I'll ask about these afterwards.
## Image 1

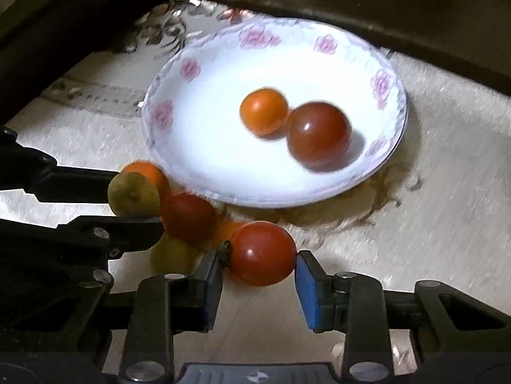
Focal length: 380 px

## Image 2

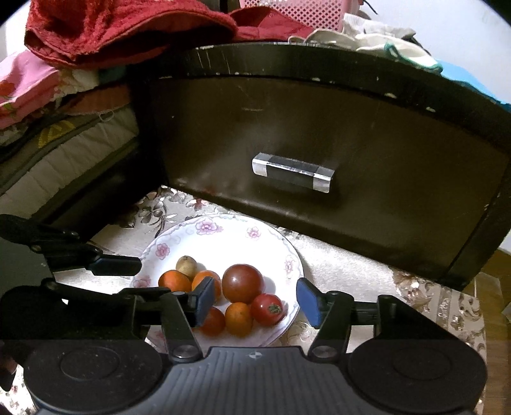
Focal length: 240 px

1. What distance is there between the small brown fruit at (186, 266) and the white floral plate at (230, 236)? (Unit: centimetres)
7.3 cm
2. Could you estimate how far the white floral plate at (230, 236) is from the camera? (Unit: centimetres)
29.5 cm
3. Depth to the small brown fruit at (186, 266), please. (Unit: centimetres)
24.5 cm
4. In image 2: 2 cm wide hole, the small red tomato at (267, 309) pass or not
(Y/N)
N
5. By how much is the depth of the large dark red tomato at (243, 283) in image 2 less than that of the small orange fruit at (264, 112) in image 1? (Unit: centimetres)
3.7 cm
